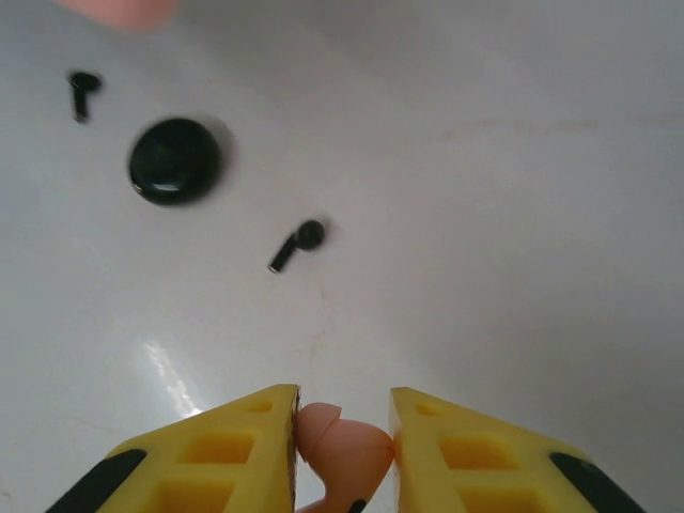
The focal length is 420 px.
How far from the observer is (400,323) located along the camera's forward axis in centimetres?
18.5

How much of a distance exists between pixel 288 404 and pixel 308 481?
0.12 metres

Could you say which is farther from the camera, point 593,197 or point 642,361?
point 593,197

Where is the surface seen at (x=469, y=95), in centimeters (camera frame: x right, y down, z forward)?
(6.5, -7.9, 20.7)

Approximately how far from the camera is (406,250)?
0.633 feet

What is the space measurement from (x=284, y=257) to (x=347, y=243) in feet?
0.10

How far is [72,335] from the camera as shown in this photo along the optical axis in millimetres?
219

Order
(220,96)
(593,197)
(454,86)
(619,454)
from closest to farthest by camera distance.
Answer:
1. (619,454)
2. (593,197)
3. (454,86)
4. (220,96)

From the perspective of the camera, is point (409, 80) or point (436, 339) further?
point (409, 80)

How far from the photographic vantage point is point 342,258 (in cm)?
19.8

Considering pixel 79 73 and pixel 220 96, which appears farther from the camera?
pixel 79 73

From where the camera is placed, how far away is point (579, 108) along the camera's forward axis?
7.61 inches

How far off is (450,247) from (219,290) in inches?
4.44

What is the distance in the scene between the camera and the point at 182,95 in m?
0.25

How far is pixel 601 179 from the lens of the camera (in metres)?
0.18

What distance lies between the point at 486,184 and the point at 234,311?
13.3 cm

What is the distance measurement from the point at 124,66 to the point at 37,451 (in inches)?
8.83

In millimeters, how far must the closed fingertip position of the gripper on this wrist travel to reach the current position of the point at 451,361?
95

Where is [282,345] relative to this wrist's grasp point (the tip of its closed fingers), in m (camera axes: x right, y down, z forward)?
(-0.027, 0.008, 0.100)

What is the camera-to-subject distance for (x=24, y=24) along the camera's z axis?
295 mm

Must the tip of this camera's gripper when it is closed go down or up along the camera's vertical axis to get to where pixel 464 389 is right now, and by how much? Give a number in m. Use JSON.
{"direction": "down", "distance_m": 0.021}

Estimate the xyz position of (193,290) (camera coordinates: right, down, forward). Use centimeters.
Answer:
(-7.3, 1.8, 21.1)

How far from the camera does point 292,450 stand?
0.08 meters

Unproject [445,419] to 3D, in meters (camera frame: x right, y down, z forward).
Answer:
(0.019, 0.029, 0.074)

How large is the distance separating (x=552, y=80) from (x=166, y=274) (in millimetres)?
214

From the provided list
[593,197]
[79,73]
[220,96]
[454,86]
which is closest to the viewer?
[593,197]

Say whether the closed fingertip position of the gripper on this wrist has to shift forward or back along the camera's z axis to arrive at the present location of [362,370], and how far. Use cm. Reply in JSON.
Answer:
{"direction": "forward", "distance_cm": 8.9}
